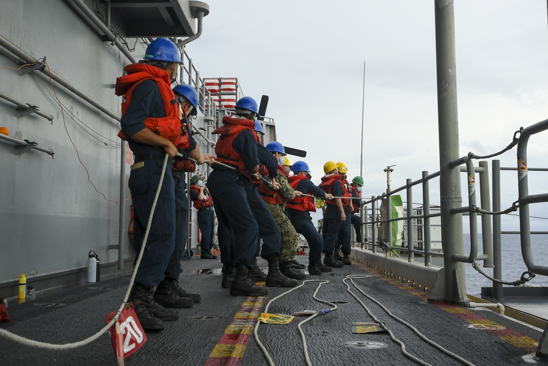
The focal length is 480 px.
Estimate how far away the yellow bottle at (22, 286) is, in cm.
483.2
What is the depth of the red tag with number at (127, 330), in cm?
260.0
